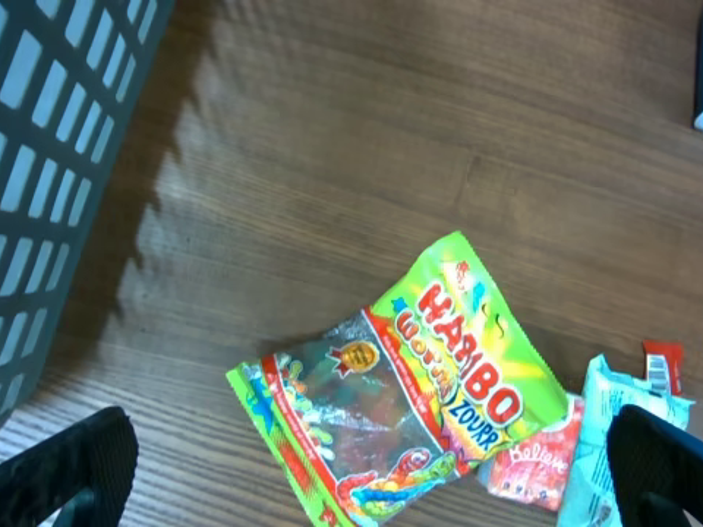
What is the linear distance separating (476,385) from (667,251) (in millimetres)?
188

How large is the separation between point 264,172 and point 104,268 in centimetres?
12.0

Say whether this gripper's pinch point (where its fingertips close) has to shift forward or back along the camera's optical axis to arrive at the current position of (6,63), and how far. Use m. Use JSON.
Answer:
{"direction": "forward", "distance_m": 0.074}

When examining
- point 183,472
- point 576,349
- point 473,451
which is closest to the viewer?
point 473,451

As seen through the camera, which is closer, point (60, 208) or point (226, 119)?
point (60, 208)

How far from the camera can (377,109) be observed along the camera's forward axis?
33.2cm

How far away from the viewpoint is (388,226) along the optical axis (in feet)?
1.077

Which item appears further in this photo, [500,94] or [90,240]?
[500,94]

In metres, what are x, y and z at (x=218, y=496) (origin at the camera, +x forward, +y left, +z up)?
(0.311, 0.086, -0.152)

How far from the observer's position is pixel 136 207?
1.041 feet

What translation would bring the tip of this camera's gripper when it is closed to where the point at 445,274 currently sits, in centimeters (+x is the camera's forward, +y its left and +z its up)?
(19.6, -5.5, 2.7)

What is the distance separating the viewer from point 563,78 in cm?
34.4

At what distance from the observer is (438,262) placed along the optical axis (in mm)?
295

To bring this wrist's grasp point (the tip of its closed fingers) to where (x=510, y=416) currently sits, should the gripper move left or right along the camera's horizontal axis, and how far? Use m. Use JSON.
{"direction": "right", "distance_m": 0.095}

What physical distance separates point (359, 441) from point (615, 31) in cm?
35.0

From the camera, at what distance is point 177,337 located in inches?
12.38

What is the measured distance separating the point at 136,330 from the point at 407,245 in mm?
187

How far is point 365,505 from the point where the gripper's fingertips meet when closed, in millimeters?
222

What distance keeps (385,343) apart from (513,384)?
0.084 m

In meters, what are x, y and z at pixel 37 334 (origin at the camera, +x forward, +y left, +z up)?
(0.268, 0.172, -0.039)

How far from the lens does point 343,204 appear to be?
0.327 meters

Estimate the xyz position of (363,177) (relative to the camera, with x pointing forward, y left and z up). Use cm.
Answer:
(32.9, -0.9, 5.9)

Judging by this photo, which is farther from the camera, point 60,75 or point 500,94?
point 500,94

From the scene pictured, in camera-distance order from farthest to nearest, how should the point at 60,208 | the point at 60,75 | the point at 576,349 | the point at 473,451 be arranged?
1. the point at 576,349
2. the point at 473,451
3. the point at 60,208
4. the point at 60,75

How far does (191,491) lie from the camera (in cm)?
31.0

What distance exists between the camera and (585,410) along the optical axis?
0.304 m

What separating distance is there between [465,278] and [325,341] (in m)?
0.097
